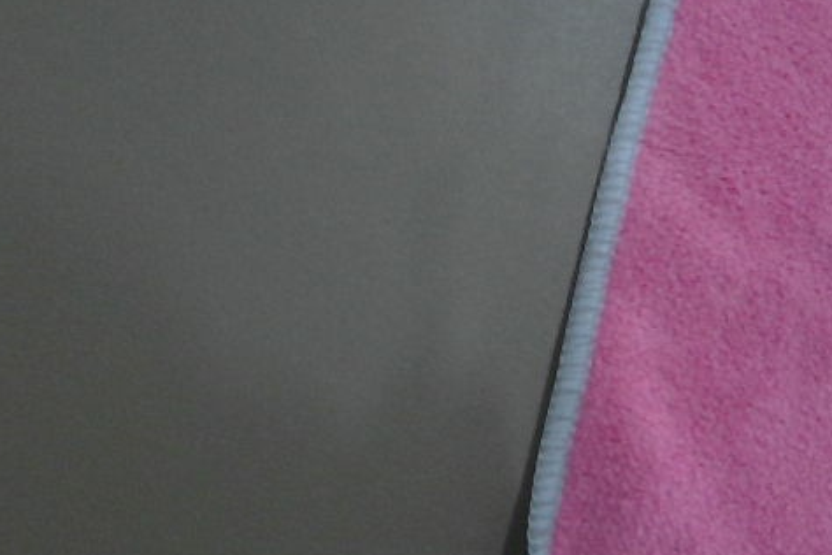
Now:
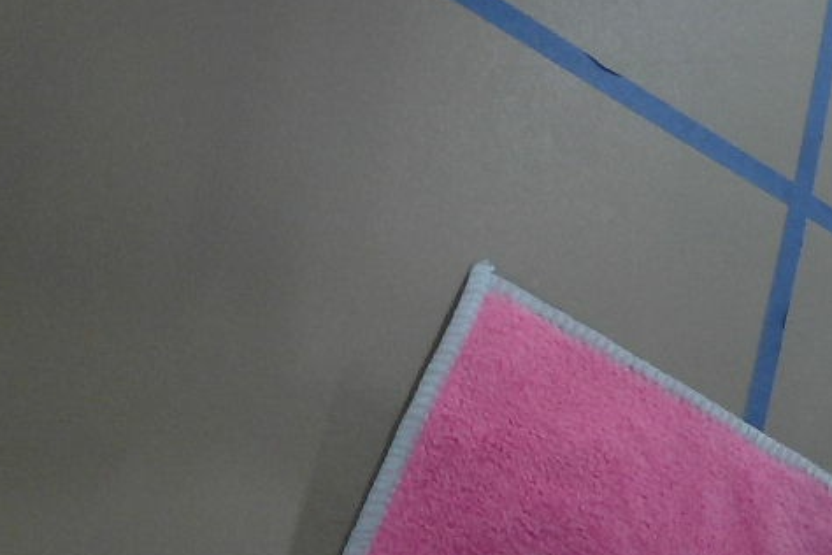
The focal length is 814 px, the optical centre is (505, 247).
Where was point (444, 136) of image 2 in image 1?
out of view
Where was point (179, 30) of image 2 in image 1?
out of view
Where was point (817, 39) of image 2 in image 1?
out of view
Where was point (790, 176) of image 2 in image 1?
out of view
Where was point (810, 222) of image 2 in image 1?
out of view
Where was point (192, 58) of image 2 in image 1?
out of view
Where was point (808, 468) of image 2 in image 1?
out of view
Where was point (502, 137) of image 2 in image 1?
out of view
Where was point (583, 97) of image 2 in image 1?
out of view
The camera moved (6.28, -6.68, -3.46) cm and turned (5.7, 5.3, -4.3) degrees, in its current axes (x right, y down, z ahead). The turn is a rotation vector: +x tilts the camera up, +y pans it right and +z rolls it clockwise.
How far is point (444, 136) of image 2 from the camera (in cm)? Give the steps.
In image 1: out of view, so can't triangulate
Estimated depth ≈ 25.0 cm
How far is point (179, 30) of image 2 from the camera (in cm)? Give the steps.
In image 1: out of view, so can't triangulate
Estimated depth ≈ 22.0 cm
